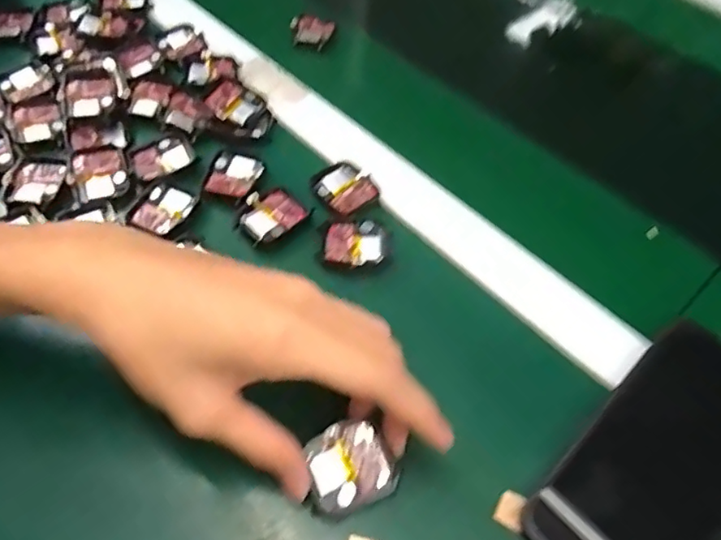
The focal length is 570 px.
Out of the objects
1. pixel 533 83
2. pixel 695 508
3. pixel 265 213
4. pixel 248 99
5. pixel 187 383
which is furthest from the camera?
pixel 533 83

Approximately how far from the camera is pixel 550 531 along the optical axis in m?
0.27

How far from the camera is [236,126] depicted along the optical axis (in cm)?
41.4

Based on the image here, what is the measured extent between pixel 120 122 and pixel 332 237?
0.615ft

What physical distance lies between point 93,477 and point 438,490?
178mm

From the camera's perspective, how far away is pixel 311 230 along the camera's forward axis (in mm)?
372

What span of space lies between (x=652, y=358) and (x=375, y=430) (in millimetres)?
160

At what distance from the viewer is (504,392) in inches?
12.29

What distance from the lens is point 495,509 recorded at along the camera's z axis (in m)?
0.28

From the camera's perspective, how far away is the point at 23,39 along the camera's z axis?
47.6cm

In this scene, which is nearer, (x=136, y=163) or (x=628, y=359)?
(x=628, y=359)

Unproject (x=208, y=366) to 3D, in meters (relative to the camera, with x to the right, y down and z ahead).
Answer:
(-0.063, 0.040, 0.238)

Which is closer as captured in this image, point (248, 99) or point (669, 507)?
point (669, 507)

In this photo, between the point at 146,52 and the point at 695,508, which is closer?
the point at 695,508

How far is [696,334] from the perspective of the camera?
32.2cm

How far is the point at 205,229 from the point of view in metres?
0.37

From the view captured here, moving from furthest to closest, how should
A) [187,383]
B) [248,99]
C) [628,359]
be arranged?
[248,99], [628,359], [187,383]

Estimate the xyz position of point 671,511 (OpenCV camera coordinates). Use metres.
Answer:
(0.149, 0.115, 0.274)

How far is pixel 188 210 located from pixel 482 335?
20.5 centimetres

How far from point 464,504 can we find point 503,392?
0.206 ft

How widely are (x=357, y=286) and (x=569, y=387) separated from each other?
133mm

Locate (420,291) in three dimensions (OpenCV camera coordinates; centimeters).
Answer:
(3.6, 1.3, 34.6)

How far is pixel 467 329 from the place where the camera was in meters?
0.33
